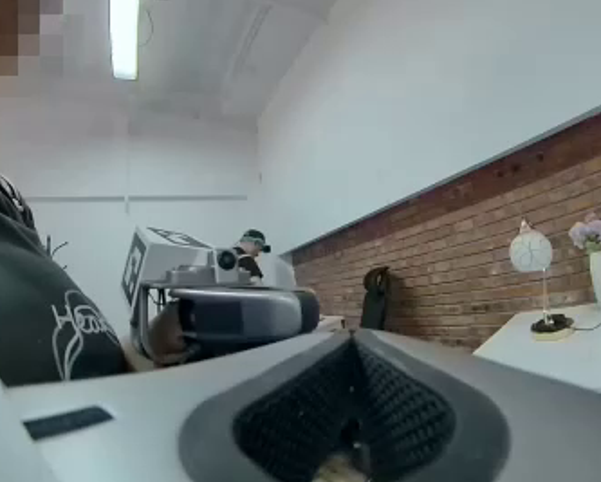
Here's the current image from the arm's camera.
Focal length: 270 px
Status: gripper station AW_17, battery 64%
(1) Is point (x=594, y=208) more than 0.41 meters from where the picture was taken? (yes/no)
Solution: Yes
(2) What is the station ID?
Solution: AW_17
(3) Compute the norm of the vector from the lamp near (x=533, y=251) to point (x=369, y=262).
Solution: Approximately 1.28 meters
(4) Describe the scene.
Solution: This is a room with white upper walls and a brick lower wall, seen past a gripper in the foreground. A person in a cap is in the background, near a black chair, and someone in a dark top is close by on the left. On the right, a white table holds a lamp and flowers.
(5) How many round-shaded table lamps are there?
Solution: Just one.
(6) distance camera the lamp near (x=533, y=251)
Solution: Approximately 0.62 meters
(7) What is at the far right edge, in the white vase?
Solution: It is a bunch of pale purple-pink flowers.
